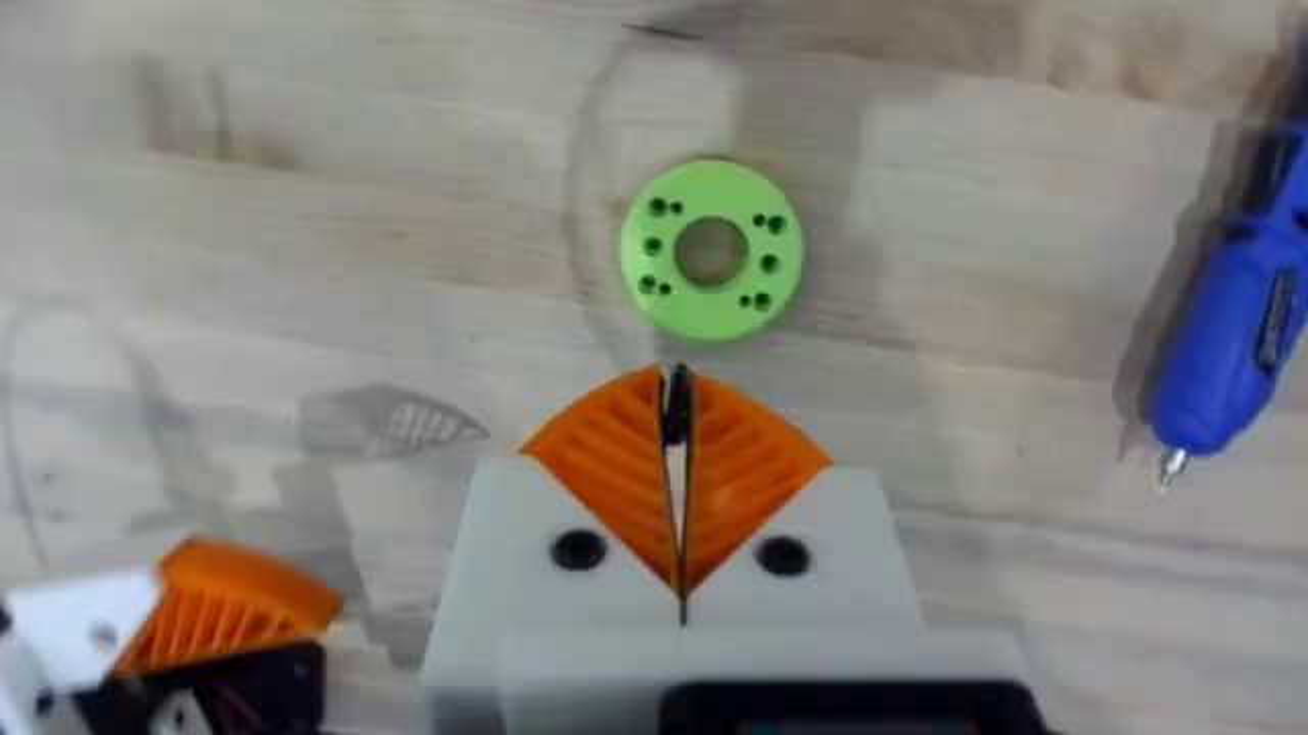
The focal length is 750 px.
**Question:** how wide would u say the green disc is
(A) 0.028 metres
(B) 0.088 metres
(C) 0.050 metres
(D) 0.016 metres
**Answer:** B

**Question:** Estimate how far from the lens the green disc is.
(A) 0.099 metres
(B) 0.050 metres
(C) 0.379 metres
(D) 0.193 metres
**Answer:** C

